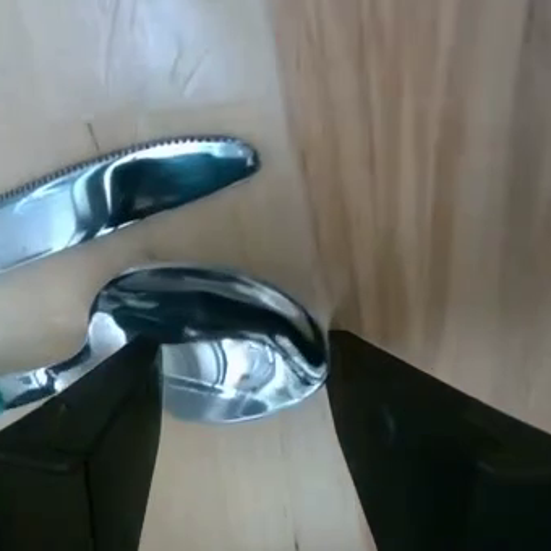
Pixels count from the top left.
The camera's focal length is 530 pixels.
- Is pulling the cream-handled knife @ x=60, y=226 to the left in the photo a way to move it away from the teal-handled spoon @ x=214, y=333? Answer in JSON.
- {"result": "yes"}
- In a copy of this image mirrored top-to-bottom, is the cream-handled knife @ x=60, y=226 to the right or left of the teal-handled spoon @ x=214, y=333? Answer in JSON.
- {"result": "left"}
